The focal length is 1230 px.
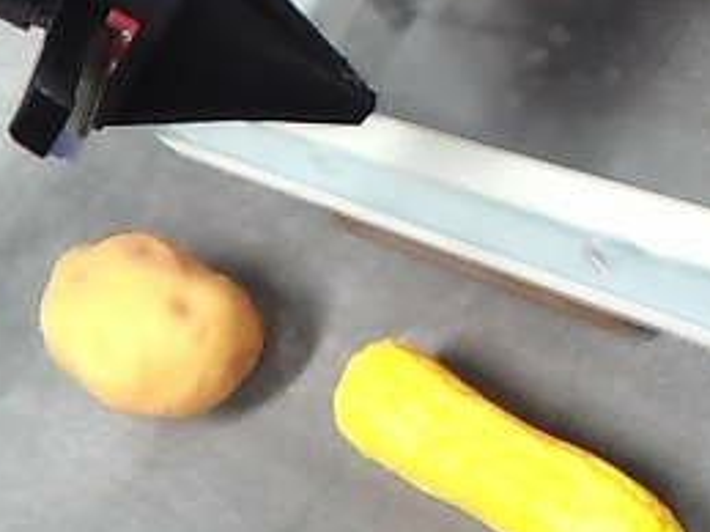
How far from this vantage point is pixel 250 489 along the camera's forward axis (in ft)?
1.46

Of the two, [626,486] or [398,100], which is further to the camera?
[398,100]

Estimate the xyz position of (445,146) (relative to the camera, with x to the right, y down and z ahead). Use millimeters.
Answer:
(33, -43, 446)

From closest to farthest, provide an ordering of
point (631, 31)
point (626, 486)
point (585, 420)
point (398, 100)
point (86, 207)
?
point (626, 486), point (585, 420), point (631, 31), point (398, 100), point (86, 207)

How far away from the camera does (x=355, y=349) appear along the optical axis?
457 mm

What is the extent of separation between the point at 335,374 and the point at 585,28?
0.554ft

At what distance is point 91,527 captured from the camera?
0.47m

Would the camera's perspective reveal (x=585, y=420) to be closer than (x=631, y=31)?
Yes

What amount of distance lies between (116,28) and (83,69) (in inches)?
0.78

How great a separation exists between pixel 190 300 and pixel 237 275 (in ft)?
0.21

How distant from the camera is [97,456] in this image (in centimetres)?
48.6

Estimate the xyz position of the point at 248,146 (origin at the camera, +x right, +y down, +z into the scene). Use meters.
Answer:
(-0.041, -0.045, 0.477)

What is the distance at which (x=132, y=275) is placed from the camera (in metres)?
0.45

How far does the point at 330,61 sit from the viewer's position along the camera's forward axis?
15.19 inches

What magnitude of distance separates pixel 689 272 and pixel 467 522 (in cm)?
10.8

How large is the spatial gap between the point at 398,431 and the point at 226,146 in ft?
0.49

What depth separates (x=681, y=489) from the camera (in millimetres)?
371

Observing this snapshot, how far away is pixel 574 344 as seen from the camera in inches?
16.38

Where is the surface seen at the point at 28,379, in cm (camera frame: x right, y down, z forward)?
(-13.7, 4.8, 52.6)

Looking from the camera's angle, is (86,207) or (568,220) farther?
(86,207)

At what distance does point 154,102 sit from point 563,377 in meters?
0.16

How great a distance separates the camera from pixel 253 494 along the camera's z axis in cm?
44.3

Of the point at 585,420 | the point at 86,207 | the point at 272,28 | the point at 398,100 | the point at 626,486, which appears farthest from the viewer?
the point at 86,207
